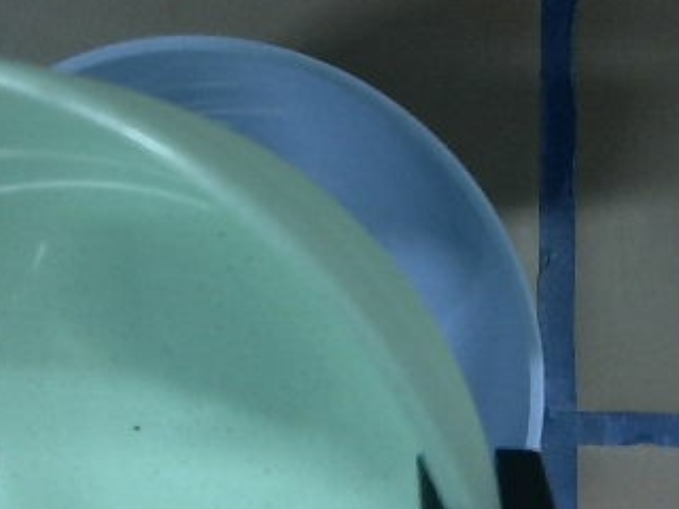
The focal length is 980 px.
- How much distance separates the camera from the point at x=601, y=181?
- ~268 mm
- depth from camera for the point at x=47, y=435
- ~178 mm
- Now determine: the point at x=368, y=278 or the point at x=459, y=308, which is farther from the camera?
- the point at x=459, y=308
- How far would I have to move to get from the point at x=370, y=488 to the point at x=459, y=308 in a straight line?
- ~103 mm
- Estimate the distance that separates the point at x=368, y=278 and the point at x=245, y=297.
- ~27 mm
